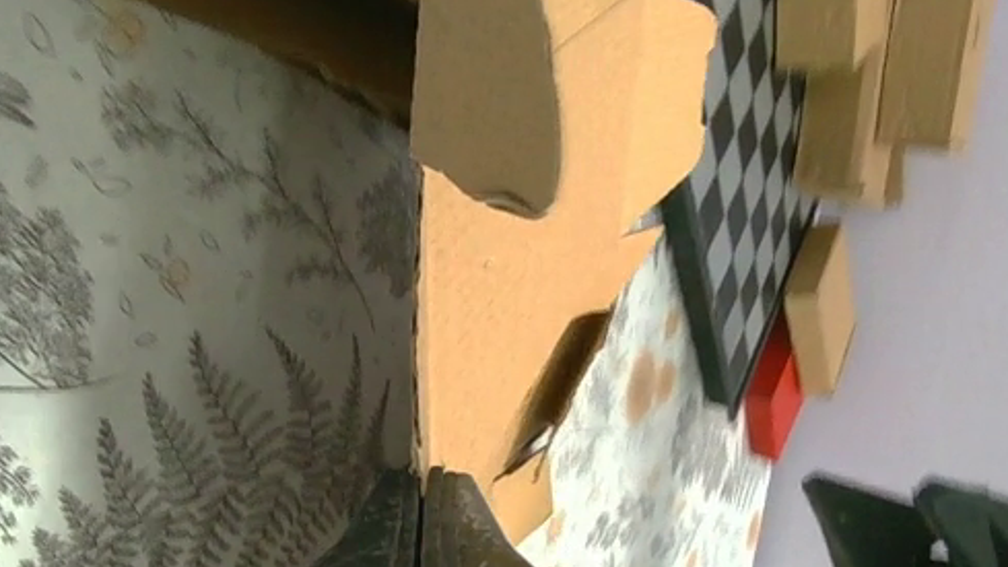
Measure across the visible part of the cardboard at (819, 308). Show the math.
Physical size ≈ 14.7 cm
Opposite edges: (819, 225), (819, 394)
Size in the image = 394 - 225 = 169 px
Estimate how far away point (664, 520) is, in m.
0.628
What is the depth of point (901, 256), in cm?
82.7
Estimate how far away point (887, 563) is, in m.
0.489
